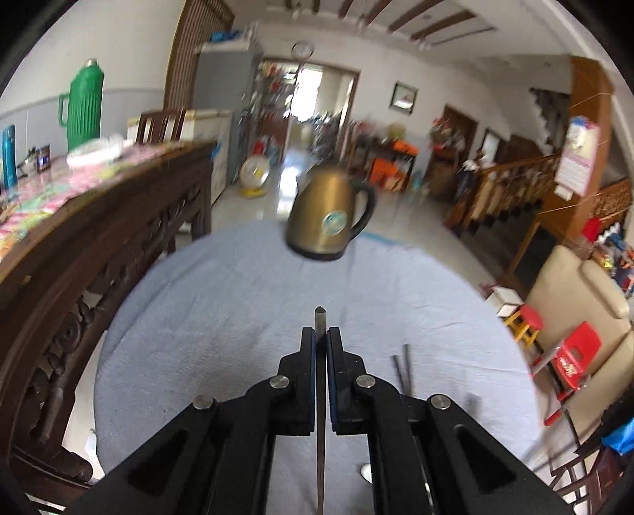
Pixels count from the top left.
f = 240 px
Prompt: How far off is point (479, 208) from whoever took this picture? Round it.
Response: I'd estimate 265 centimeters.

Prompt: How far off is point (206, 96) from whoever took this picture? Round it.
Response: I'd estimate 196 centimeters.

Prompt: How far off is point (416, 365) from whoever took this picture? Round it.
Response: I'd estimate 37 centimeters.

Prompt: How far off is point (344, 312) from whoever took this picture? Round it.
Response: I'd estimate 45 centimeters.

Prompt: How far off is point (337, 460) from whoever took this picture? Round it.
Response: I'd estimate 23 centimeters.

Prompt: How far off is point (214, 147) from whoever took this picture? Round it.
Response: I'd estimate 71 centimeters.

